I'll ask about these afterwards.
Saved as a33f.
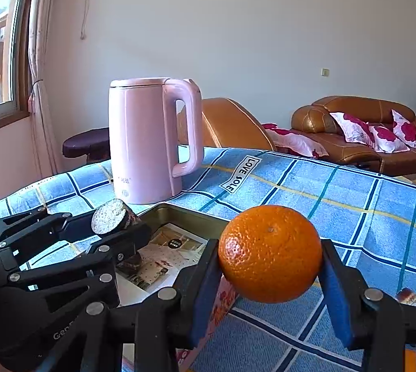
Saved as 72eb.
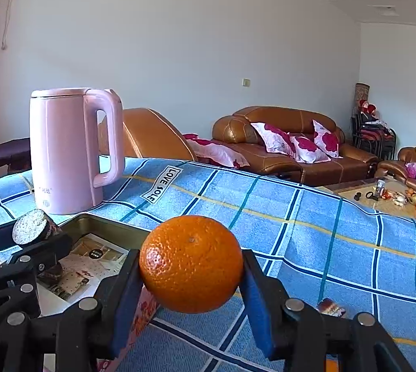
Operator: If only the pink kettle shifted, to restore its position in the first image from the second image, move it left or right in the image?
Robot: right
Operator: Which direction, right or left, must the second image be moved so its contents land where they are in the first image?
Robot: right
